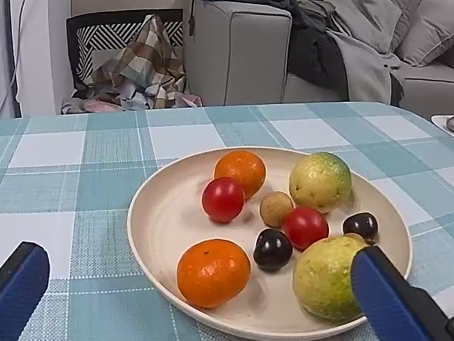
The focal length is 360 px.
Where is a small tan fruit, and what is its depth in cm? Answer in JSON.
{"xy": [276, 206], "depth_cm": 24.9}
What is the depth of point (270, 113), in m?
0.47
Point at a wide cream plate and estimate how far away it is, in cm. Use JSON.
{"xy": [167, 222], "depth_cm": 25.9}
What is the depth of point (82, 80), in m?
1.59
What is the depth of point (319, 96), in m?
1.05
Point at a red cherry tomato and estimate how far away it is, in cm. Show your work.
Pixel: (224, 198)
Edge pixels: (207, 214), (238, 184)
Apparent size = sqrt((238 - 207)^2 + (214 - 184)^2) = 43 px
Real size ≈ 3.1 cm
Depth = focal length * real size / apparent size = 360 * 3.1 / 43 = 26.0 cm
